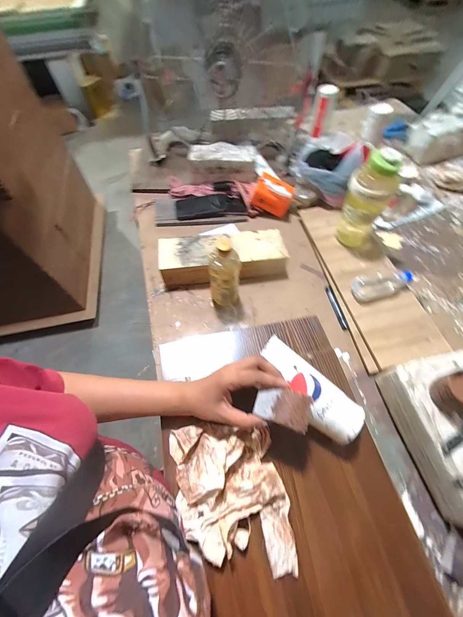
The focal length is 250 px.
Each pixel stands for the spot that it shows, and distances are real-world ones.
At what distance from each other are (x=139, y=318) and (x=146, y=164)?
3.220 feet

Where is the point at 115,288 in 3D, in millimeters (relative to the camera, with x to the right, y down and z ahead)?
(-824, -142, 1788)

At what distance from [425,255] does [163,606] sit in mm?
941

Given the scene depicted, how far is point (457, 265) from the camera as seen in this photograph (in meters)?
0.732

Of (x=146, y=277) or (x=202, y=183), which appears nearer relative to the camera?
(x=146, y=277)

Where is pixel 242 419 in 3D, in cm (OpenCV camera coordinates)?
(1.5, 14.9, 33.9)

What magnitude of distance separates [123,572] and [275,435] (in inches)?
10.65

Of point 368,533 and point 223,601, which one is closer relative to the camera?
point 223,601

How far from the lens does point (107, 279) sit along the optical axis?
5.894ft

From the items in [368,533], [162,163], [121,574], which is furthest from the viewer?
[162,163]

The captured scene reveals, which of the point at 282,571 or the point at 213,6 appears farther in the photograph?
the point at 213,6

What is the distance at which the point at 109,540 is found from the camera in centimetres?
19.5

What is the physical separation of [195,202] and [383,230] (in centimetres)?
62.7

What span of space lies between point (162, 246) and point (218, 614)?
2.226 ft

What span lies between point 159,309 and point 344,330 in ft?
1.575

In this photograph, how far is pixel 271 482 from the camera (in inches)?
13.61

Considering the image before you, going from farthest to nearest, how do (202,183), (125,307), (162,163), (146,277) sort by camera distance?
(125,307)
(162,163)
(202,183)
(146,277)

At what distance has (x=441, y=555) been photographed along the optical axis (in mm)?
434

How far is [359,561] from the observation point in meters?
0.343

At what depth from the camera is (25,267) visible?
4.115 ft

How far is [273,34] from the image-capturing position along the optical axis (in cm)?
140.3

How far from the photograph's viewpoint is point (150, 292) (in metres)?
0.699

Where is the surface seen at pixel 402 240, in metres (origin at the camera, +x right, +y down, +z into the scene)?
(0.534, -0.212, 0.789)
